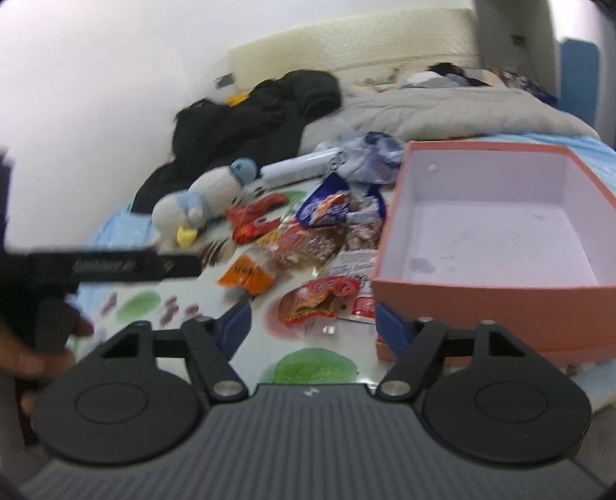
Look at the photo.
Between pixel (533,130) and pixel (465,265), which is nearer the lens? Tell me briefly.
Looks like pixel (465,265).
In terms of distance from the camera, by what margin does pixel (210,223) exceed pixel (376,378)? Tell me briefly.
Depth difference is 0.376 metres.
If you stretched a string from pixel (210,223) straight to pixel (191,133), how long would it be? Tell me briefly.
About 0.344 metres apart.
